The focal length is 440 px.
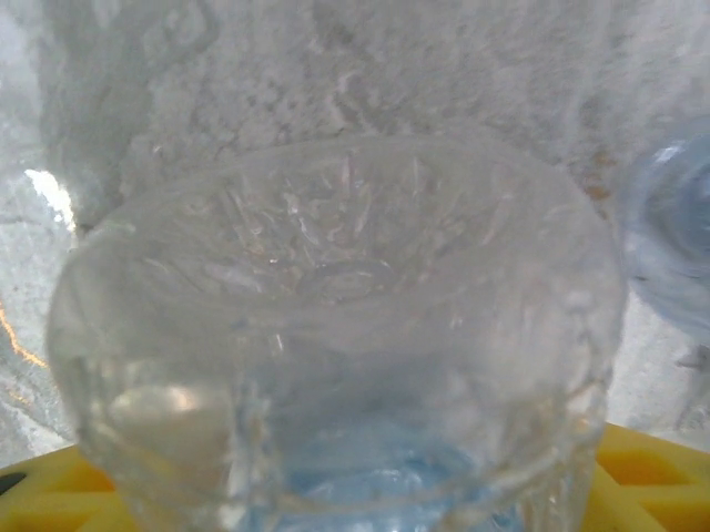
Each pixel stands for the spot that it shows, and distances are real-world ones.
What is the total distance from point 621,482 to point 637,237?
0.08 metres

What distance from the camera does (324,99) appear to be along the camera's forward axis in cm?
8.3

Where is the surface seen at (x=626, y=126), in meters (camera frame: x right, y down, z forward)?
(0.066, -0.035, 0.106)

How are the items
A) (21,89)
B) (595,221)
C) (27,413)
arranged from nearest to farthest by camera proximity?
(21,89) → (27,413) → (595,221)

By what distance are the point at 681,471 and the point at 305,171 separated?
0.260 feet

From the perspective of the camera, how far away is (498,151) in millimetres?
99

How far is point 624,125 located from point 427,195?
0.06m

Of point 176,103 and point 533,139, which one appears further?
point 533,139

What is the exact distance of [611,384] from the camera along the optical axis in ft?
0.48

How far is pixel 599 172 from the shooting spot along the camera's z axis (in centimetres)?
11.0

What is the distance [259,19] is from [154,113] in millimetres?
25

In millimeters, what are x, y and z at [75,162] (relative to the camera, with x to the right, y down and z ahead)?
(-50, -18, 75)

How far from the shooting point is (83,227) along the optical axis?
0.08m

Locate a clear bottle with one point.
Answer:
[333, 333]

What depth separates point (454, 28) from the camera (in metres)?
0.09

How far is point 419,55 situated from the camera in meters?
0.09

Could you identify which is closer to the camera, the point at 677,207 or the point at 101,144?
the point at 101,144

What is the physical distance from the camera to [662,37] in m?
0.10
